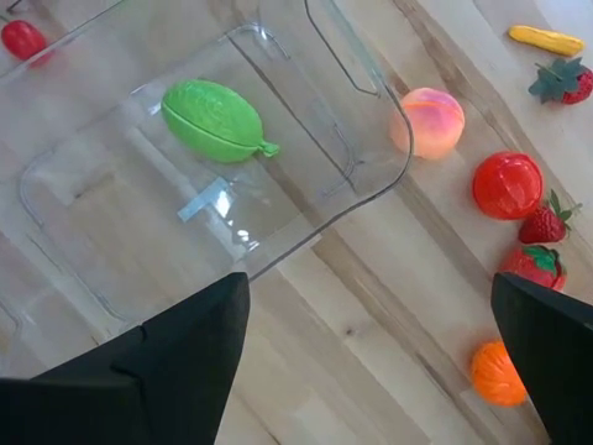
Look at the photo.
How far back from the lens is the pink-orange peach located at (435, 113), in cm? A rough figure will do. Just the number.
29

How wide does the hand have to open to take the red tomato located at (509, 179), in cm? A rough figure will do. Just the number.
5

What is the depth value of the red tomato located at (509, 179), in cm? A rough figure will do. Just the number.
30

